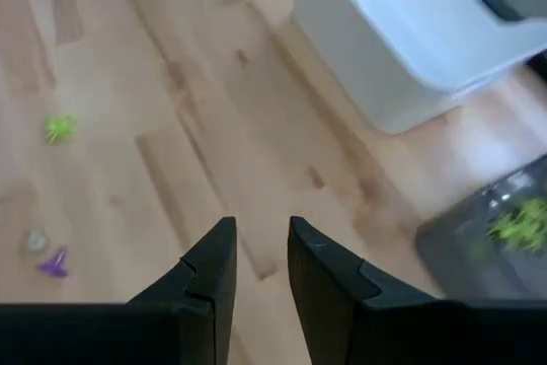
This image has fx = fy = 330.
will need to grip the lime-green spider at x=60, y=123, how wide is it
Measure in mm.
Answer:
I'd say 24 millimeters.
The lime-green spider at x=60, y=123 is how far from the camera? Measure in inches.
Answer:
Looks like 11 inches.
